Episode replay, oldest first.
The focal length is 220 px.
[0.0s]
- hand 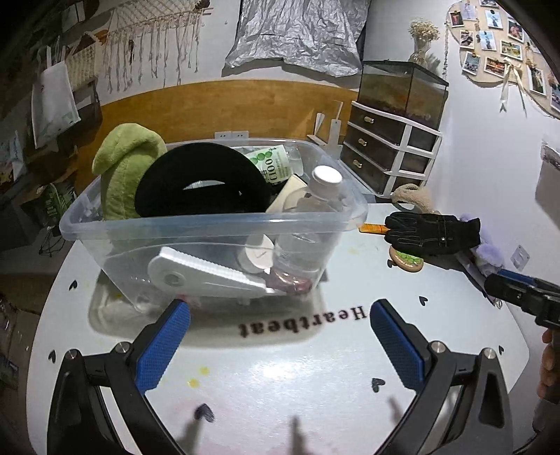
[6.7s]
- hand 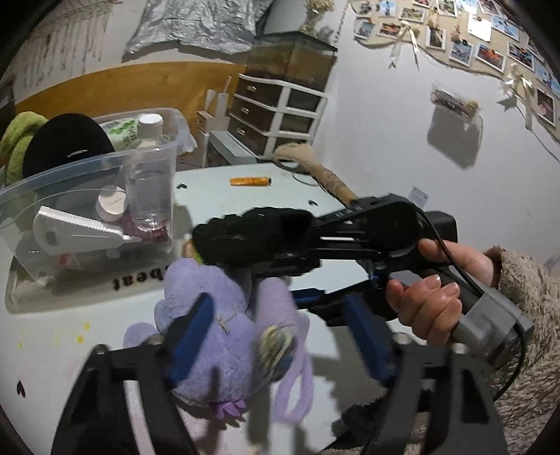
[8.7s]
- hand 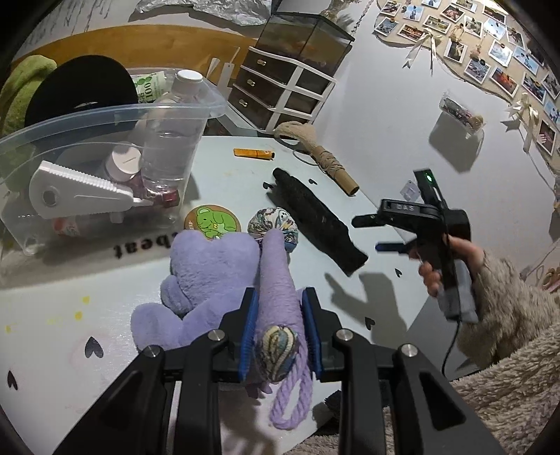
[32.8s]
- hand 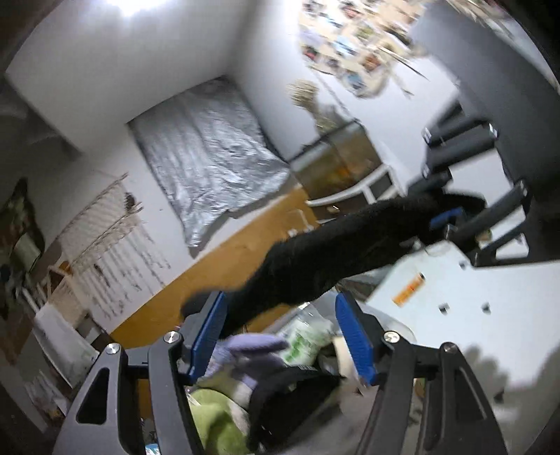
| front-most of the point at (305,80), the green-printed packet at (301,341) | green-printed packet at (301,341) |
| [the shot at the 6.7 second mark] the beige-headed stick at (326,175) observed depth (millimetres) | 637 |
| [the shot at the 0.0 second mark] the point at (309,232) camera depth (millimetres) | 195 |
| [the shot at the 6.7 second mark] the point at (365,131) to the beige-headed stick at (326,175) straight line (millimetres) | 201 |
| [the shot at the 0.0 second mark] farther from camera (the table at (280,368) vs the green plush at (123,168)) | table |
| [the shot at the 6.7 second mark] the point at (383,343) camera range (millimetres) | 73 |
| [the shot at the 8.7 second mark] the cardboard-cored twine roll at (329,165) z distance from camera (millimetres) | 629 |
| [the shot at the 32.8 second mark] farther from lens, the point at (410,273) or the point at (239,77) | point at (239,77) |
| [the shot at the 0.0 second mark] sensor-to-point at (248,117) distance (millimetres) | 901 |
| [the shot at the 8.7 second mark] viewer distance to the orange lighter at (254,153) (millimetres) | 544 |
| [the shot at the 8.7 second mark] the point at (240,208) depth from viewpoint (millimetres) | 408 |
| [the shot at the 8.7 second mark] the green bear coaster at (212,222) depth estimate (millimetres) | 348 |
